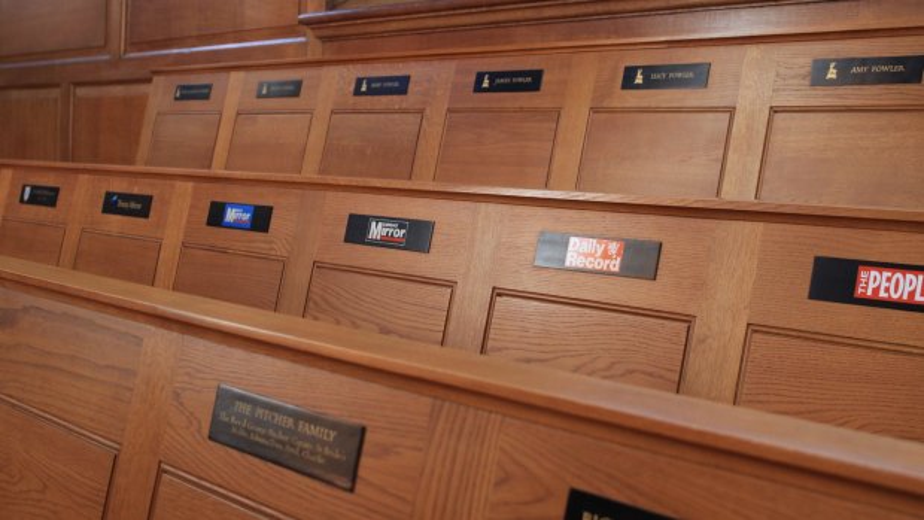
how far away is the recessed wood panel seen at x=589, y=340 from the black nameplate seen at x=288, y=435 approx. 46 cm
Answer this for the image: the recessed wood panel seen at x=589, y=340 closer to the camera than the black nameplate seen at x=288, y=435? Write 1 for yes and 0 for no. 0
Compute the depth of point x=906, y=136 in camera coordinates. approx. 132 cm
